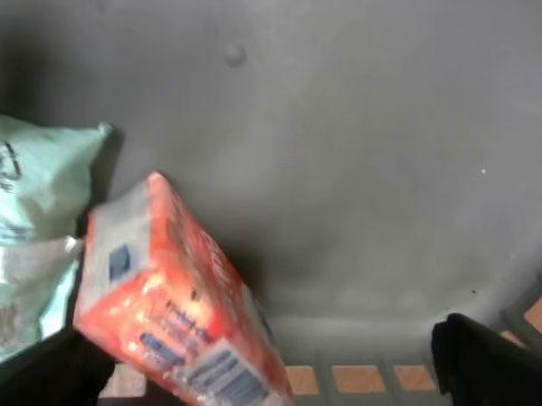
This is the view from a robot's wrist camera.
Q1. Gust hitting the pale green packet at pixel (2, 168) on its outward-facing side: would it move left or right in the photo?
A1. Right

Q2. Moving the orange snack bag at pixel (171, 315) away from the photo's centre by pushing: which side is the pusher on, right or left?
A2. Right

